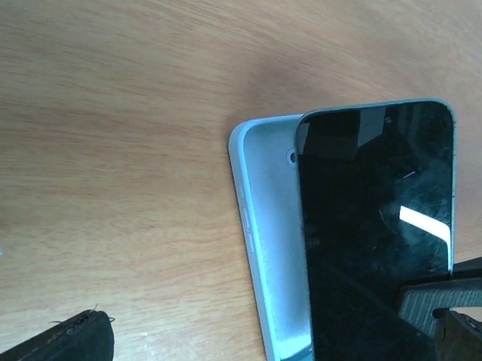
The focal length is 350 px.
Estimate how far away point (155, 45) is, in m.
0.160
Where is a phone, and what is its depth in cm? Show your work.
Pixel: (377, 162)
Endpoints: (304, 241), (452, 241)
Size in pixels = 452 - 304 = 148 px
True size ≈ 6.9 cm
Distance from the camera = focal length * true size / size in pixels = 350 * 6.9 / 148 = 16.3 cm
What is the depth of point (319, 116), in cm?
15.7
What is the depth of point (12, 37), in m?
0.127
